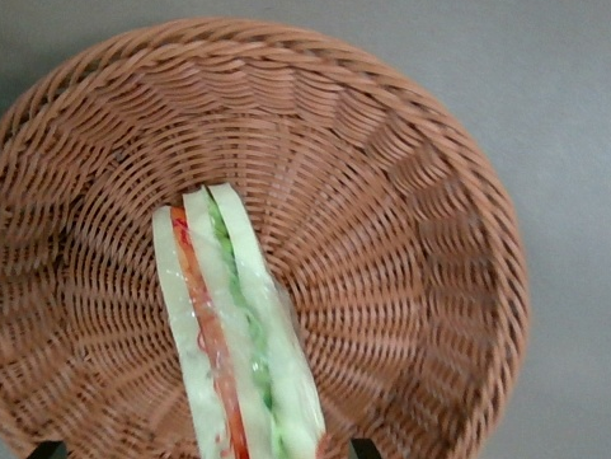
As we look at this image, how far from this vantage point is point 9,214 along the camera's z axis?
0.773ft

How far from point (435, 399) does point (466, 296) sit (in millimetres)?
64

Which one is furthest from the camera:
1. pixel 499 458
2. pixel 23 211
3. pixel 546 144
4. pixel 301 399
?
pixel 499 458

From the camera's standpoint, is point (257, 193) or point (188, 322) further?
point (257, 193)

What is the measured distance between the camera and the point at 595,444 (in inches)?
12.71

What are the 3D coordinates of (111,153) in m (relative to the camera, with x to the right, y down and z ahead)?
(-0.104, -0.041, 0.261)

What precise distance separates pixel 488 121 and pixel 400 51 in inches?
2.38

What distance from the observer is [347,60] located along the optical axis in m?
0.220

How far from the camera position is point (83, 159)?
255mm

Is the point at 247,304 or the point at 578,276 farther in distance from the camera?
the point at 578,276

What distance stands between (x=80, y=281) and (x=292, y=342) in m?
0.132

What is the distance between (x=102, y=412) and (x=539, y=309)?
271mm

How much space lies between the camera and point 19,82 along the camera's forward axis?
0.263 m

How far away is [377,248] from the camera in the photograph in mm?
276

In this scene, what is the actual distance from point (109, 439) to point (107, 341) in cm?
6.0

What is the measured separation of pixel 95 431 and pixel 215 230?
0.148 metres

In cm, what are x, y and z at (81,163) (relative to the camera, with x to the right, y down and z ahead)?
(-11.8, -3.5, 25.6)

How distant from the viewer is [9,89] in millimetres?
264

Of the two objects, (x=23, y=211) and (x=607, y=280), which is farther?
(x=607, y=280)

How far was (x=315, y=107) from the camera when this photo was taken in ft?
0.811

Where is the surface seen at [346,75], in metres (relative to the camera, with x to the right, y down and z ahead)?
(0.017, -0.066, 0.219)

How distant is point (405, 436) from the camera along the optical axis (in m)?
0.280

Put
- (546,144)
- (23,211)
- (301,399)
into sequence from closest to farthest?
(301,399), (23,211), (546,144)
